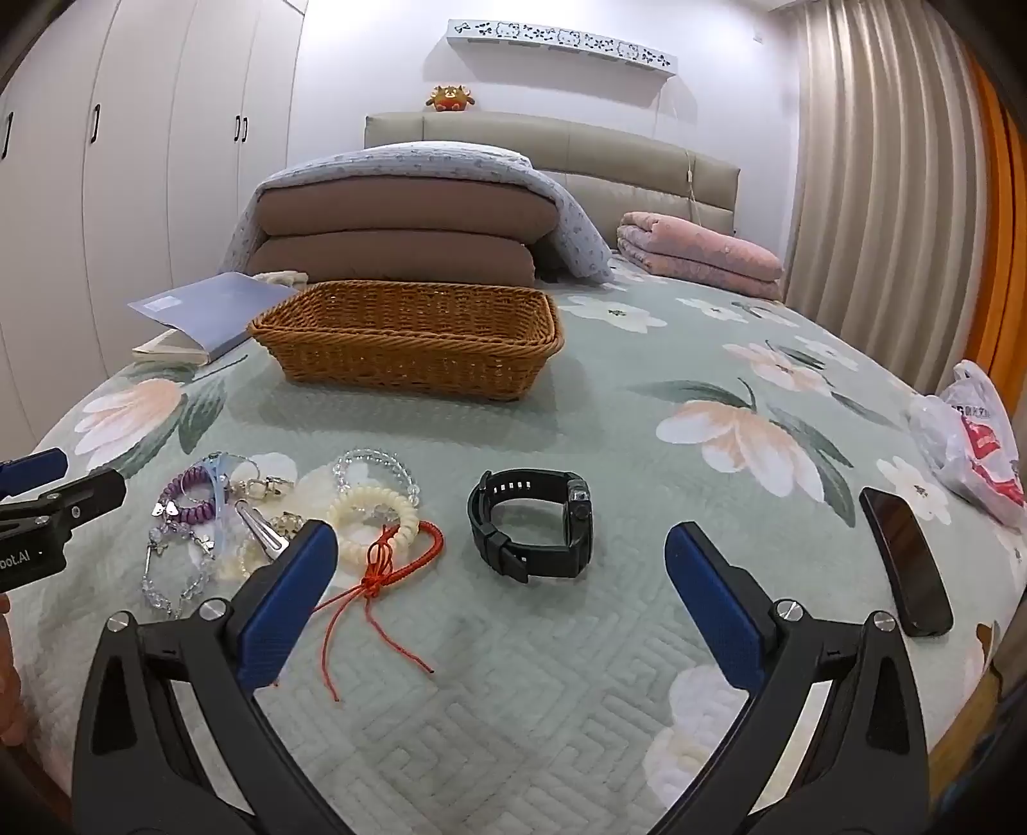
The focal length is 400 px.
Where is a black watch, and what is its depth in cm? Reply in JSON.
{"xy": [518, 561], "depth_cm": 17.8}
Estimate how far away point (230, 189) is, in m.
1.26
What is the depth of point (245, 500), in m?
0.21
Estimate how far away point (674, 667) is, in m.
0.15
